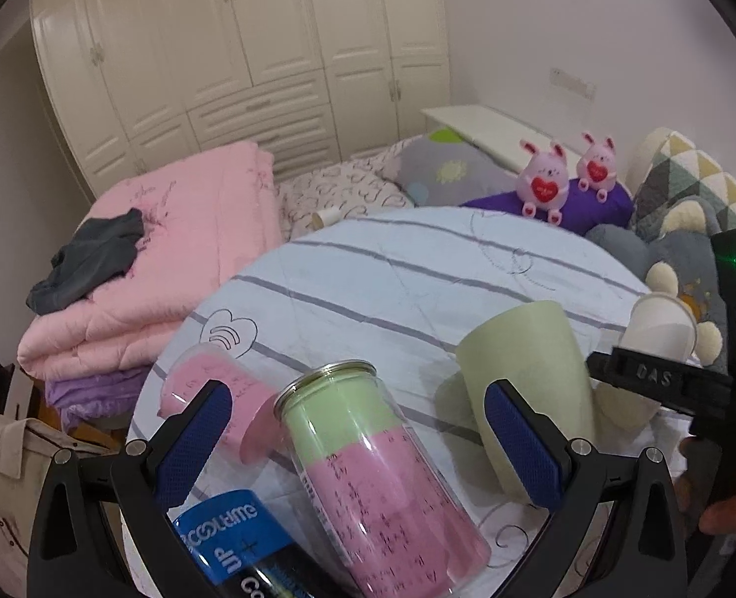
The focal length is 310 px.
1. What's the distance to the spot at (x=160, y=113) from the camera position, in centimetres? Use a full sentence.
Along the camera's viewing axis, the spot at (x=160, y=113) is 113.7 centimetres out.
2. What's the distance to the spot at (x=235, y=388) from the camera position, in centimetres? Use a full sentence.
Along the camera's viewing axis, the spot at (x=235, y=388) is 16.2 centimetres out.
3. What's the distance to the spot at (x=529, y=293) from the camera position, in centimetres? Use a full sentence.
Along the camera's viewing axis, the spot at (x=529, y=293) is 24.4 centimetres out.
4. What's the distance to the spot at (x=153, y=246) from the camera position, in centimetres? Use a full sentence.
Along the camera's viewing axis, the spot at (x=153, y=246) is 64.7 centimetres out.
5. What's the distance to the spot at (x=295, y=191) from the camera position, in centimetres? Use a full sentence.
Along the camera's viewing axis, the spot at (x=295, y=191) is 123.4 centimetres out.
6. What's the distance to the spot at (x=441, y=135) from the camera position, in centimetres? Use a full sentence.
Along the camera's viewing axis, the spot at (x=441, y=135) is 108.6 centimetres out.
